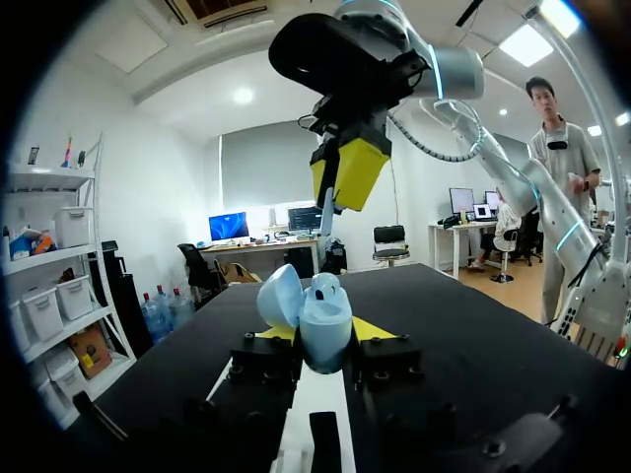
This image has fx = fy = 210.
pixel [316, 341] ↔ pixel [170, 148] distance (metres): 3.03
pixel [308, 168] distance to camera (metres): 2.80
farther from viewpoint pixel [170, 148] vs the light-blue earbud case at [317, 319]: pixel [170, 148]
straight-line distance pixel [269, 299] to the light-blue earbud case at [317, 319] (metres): 0.03
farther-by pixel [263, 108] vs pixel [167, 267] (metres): 0.37
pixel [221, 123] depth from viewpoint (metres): 2.36
